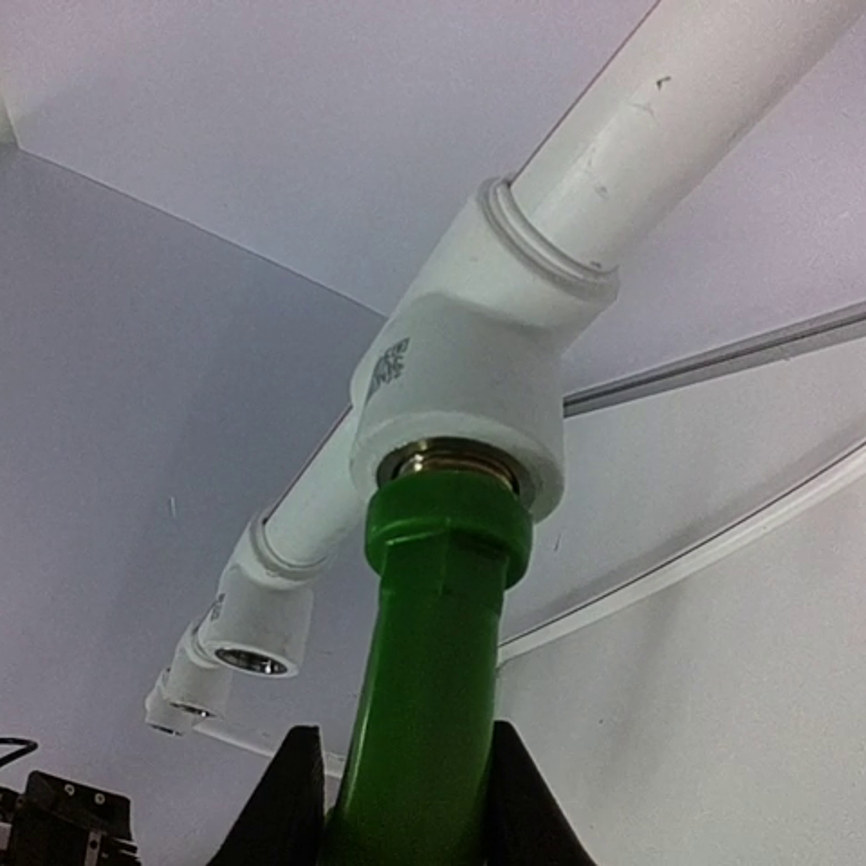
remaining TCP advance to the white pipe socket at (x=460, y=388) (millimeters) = 30
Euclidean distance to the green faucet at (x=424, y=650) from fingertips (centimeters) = 2.6
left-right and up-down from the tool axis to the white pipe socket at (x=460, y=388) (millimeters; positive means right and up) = 7, 50
